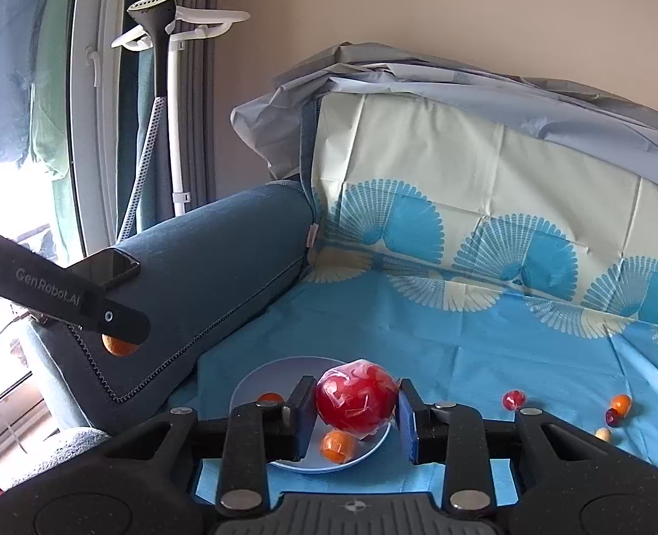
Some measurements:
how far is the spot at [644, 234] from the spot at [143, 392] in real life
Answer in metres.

About 0.931 m.

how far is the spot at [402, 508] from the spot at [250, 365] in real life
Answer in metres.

About 0.525 m.

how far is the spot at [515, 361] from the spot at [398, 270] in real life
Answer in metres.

About 0.334 m.

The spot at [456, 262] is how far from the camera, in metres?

It's roughly 0.781 m from the lens.

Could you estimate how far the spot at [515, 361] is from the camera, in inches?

About 22.5 in.

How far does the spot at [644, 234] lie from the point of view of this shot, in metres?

Maybe 0.614 m.

